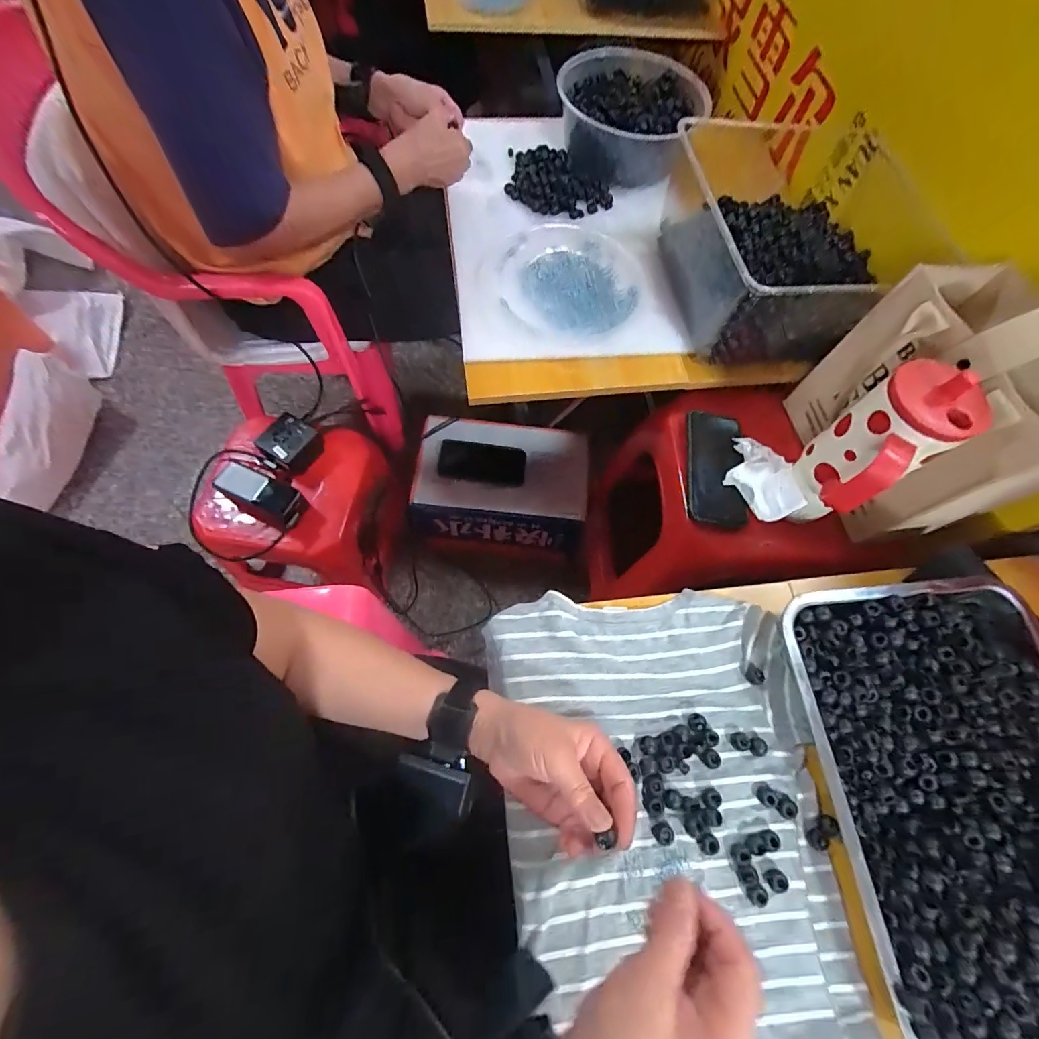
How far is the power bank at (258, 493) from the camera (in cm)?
71.8
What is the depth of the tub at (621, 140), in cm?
74.2
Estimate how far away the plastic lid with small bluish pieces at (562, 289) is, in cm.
66.4
